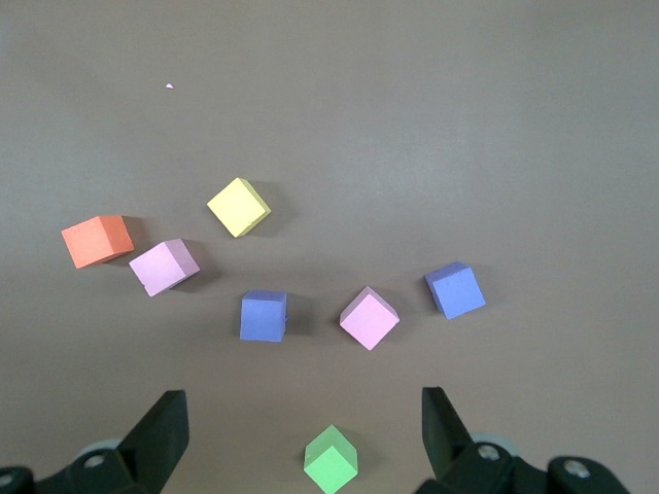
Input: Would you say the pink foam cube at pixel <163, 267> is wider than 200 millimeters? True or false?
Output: false
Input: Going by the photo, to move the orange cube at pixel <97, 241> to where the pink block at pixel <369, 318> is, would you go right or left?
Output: right
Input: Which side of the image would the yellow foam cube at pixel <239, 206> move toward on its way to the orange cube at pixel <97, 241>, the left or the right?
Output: left
